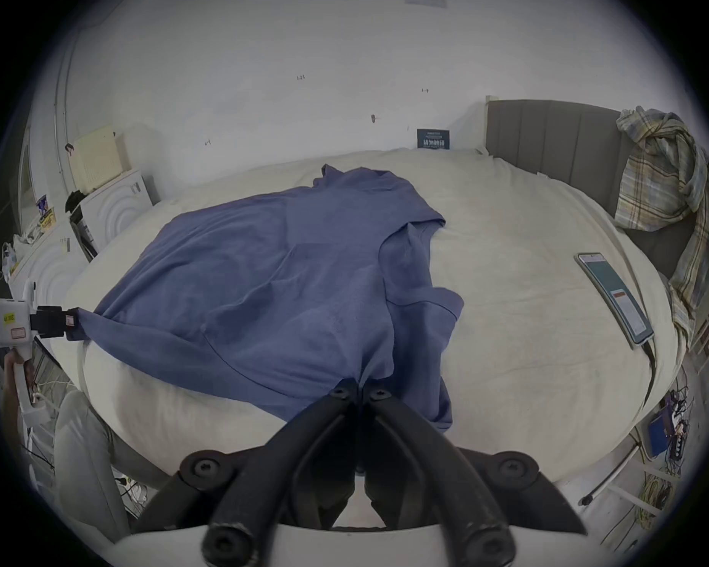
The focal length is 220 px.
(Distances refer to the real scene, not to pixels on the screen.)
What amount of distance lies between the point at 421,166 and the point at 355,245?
1.503 feet

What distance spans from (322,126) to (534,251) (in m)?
1.104

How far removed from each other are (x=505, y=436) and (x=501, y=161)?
0.872 metres

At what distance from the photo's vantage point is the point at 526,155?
52.7 centimetres

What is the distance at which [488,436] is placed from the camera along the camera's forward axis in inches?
4.03

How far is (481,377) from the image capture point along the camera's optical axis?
133 millimetres

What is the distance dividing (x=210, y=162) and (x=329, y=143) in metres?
0.764

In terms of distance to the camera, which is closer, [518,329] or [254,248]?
[518,329]

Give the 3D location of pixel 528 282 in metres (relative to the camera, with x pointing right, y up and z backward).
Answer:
(0.190, 0.001, -0.188)

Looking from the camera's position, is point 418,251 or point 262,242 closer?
point 418,251

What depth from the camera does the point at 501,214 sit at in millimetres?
295

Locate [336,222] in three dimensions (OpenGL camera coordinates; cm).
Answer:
(-2.6, 8.6, -29.4)

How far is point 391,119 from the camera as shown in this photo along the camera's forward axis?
879mm

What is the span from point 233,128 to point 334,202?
1125 millimetres

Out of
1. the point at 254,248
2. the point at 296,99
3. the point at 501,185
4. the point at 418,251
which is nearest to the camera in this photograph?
the point at 418,251

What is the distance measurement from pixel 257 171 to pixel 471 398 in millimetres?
1109

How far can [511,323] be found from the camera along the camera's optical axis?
0.159 meters

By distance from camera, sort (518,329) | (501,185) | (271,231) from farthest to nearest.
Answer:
(501,185) → (271,231) → (518,329)

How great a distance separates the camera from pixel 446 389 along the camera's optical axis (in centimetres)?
13.2

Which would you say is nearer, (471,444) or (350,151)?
(471,444)

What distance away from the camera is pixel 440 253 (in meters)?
0.238

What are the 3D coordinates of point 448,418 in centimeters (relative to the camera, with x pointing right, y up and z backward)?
(6.2, -8.9, -11.6)

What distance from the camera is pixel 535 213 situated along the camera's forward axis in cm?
29.0
